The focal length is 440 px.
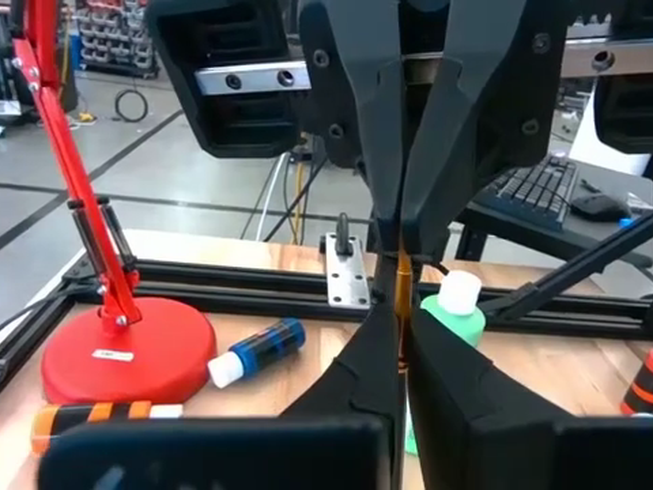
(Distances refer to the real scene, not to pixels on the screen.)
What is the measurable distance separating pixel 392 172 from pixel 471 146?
0.081 feet

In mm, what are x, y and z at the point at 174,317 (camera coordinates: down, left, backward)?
(74, 152, -457)

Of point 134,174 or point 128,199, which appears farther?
point 134,174

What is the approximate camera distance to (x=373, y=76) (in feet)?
0.369

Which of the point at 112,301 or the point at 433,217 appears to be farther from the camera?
the point at 112,301

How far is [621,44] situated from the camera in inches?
4.79

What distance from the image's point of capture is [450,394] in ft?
0.212

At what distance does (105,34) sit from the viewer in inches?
207.20

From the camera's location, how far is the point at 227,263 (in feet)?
1.985

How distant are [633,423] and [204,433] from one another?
1.38 inches

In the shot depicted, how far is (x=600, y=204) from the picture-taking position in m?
0.730

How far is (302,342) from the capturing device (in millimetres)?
459

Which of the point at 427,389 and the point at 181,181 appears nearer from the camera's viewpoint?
the point at 427,389

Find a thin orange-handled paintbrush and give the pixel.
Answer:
[400, 293]

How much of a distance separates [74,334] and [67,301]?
0.253ft

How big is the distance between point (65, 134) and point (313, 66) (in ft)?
1.146

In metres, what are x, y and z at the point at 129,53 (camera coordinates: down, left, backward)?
(-2.258, 2.309, -5.375)

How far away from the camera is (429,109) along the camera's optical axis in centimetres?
10.1
